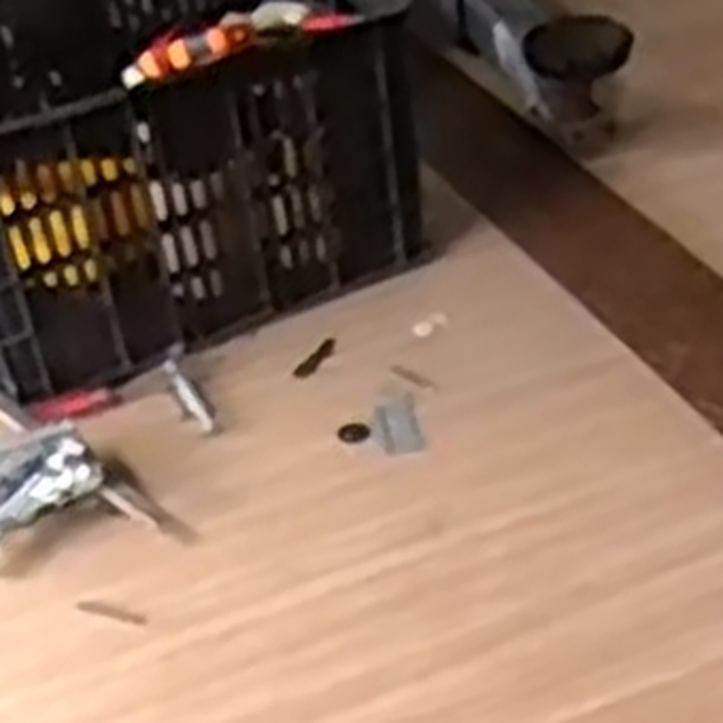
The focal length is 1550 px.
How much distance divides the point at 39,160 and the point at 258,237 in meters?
0.242

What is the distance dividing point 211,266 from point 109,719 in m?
0.557

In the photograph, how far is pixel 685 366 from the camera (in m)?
1.503

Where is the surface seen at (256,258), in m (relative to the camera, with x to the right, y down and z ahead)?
(-0.106, -0.103, 1.624)

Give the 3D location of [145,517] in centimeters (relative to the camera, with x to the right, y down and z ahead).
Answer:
(-18.8, 13.8, 137.3)

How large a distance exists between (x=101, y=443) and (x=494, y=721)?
1.689 ft

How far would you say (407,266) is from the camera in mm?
1719

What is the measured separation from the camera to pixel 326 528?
1372mm

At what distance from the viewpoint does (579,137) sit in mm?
1879

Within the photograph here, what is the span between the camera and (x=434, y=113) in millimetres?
1871

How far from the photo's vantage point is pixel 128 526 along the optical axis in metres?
1.376

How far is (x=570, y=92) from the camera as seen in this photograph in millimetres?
1825

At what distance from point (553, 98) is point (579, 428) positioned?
0.575m

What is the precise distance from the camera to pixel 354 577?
1.321m

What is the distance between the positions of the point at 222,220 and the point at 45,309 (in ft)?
0.637

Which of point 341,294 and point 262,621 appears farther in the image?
point 341,294

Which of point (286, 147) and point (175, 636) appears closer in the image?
point (175, 636)

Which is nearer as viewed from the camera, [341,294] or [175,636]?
[175,636]

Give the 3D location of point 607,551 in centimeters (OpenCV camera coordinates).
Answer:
(20.4, 15.8, 127.4)

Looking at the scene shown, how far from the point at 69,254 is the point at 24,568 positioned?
1.079 ft

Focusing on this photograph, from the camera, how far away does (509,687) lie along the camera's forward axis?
3.866 ft
